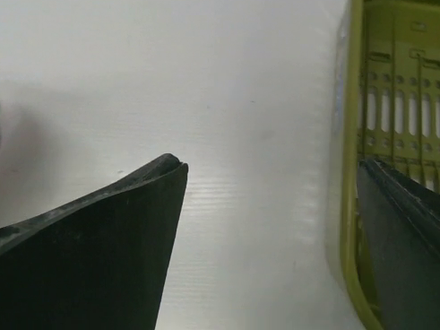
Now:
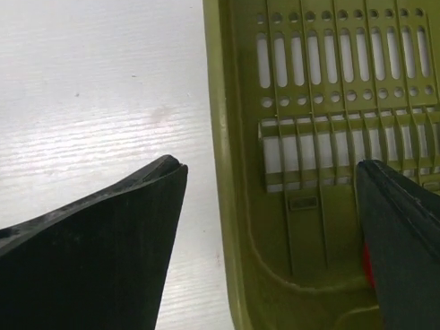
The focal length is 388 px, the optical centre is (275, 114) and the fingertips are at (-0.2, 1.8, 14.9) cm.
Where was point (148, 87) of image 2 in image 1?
[261, 113]
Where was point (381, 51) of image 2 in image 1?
out of view
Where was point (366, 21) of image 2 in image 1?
out of view
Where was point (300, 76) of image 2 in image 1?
[386, 124]
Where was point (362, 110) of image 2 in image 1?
[435, 161]
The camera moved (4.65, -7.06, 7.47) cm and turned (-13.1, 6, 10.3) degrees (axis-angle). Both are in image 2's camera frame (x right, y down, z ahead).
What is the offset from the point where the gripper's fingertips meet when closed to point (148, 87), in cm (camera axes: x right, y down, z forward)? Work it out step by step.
In image 1: (261, 113)
Lens distortion: small
Without the rotation = (261, 113) rotated by (13.1, -6, -10.3) degrees = (211, 29)
Parallax in x = 211 − 148 = 63 px
Pixels from centre = 211 − 275 = -64 px
Depth = (focal length × move right − pixels from centre × move ahead) ÷ parallax = (388 × 4.65 − (-64) × 7.47) ÷ 63 = (1804.2 − (-478.08)) ÷ 63 = 2282.28 ÷ 63 = 36.2 cm
Right of the camera = (x − centre x) × depth ÷ focal length = (148 − 275) × 36.2 ÷ 388 = -11.8 cm
Down from the camera = (y − centre y) × depth ÷ focal length = (87 − 114) × 36.2 ÷ 388 = -2.5 cm
From the fingertips = (right, down, depth) − fingertips = (-11.8, -2.5, 36.2) − (-0.2, 1.8, 14.9) = (-11.6, -4.3, 21.3) cm
Between the fingers? no
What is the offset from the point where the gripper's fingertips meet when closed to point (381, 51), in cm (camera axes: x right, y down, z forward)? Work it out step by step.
In image 1: out of view, so can't triangulate
Depth ≈ 37.3 cm
Right of the camera = (x − centre x) × depth ÷ focal length = (381 − 275) × 37.3 ÷ 388 = 10.2 cm
Down from the camera = (y − centre y) × depth ÷ focal length = (51 − 114) × 37.3 ÷ 388 = -6.1 cm
From the fingertips = (right, down, depth) − fingertips = (10.2, -6.1, 37.3) − (-0.2, 1.8, 14.9) = (10.4, -7.9, 22.4) cm
Between the fingers? no
